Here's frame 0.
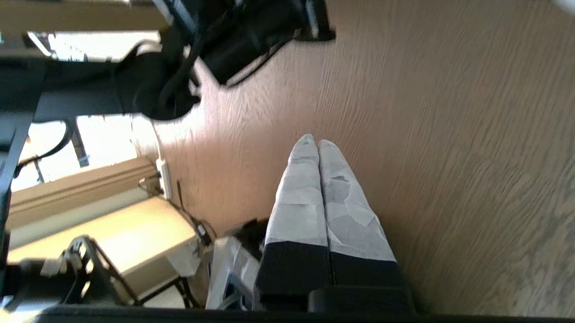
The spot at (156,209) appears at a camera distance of 5 ft.
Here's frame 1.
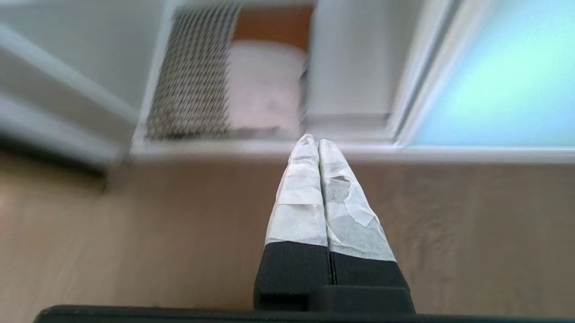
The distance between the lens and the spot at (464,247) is 2 ft.
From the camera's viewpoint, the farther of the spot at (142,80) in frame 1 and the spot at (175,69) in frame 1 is the spot at (142,80) in frame 1.
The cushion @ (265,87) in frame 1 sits 2 ft from the camera.
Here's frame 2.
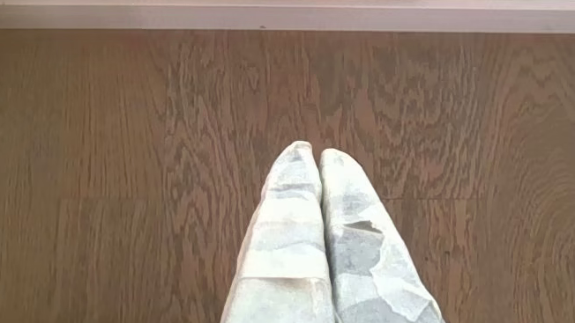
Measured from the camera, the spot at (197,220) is 2 ft away.
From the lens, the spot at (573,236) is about 2 ft away.
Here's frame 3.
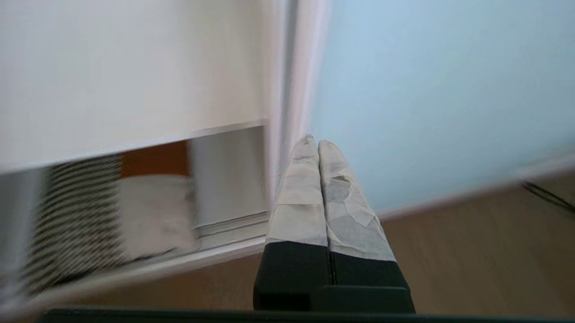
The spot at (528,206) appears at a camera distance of 4 ft.
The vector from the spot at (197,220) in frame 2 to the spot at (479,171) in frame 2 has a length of 1 ft.
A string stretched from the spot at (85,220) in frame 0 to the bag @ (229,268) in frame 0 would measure 4 ft.
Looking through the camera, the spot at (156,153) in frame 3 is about 3 ft away.
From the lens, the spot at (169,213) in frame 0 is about 5 ft away.
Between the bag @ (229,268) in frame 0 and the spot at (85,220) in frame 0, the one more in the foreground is the bag @ (229,268) in frame 0.
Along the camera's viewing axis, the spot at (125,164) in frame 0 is 5 ft out.
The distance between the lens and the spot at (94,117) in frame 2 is 2 ft.
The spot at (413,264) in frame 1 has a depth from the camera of 2 ft.
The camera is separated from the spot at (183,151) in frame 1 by 3 ft.
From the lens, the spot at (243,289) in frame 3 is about 3 ft away.
